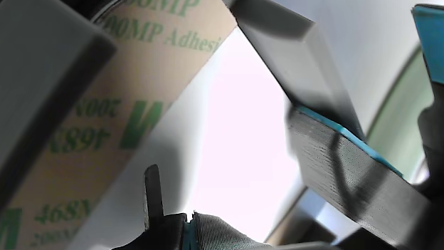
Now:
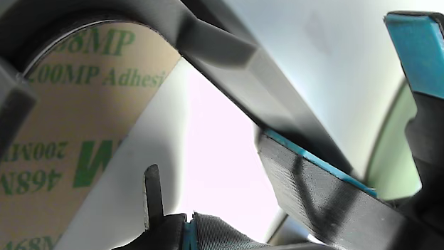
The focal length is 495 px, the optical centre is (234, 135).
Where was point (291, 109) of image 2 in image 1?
[331, 86]
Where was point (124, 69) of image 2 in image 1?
[186, 31]
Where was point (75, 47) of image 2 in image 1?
[144, 2]
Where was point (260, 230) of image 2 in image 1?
[276, 207]
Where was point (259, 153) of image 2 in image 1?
[290, 129]
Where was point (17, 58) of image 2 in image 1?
[82, 7]
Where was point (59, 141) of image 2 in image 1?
[113, 98]
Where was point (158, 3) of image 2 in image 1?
out of view
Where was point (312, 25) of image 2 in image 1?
[321, 13]
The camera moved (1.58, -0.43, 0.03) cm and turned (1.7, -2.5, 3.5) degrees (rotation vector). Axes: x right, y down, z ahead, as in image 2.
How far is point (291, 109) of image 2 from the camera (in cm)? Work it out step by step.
Match in image 1: (331, 86)
Lens distortion: small
Corrected for the turn = (331, 86) rotated by (-1.7, 2.5, -3.5) degrees = (351, 94)
Disparity in x = 351 - 291 = 60 px
Pixels from centre = 351 - 234 = 117 px
Depth = (focal length × move right - pixels from centre × move ahead) / disparity = (495 × 1.58 - 117 × 0.03) / 60 = (782.1 - 3.51) / 60 = 778.59 / 60 = 13.0 cm
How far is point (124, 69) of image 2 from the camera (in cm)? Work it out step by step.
Match in image 1: (186, 31)
Lens distortion: small
Corrected for the turn = (186, 31) rotated by (-1.7, 2.5, -3.5) degrees = (202, 49)
Disparity in x = 202 - 124 = 78 px
Pixels from centre = 202 - 234 = -32 px
Depth = (focal length × move right - pixels from centre × move ahead) / disparity = (495 × 1.58 - (-32) × 0.03) / 78 = (782.1 - (-0.96)) / 78 = 783.06 / 78 = 10.0 cm
